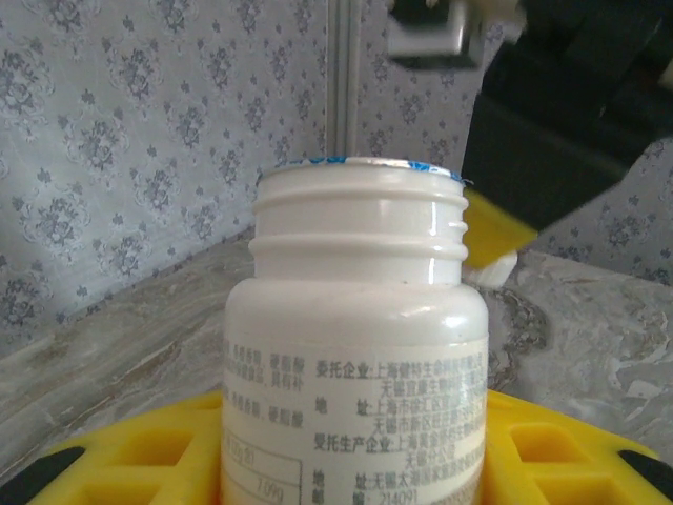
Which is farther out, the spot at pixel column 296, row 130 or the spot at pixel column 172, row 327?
the spot at pixel column 296, row 130

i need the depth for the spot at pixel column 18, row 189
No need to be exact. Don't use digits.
three hundred seventy-three millimetres

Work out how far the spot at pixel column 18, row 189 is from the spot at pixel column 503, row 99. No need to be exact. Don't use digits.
four hundred eighteen millimetres

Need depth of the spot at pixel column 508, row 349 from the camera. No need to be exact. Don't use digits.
four hundred six millimetres

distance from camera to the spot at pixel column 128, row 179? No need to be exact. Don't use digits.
four hundred sixty millimetres

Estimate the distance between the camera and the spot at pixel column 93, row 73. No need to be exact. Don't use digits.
four hundred one millimetres

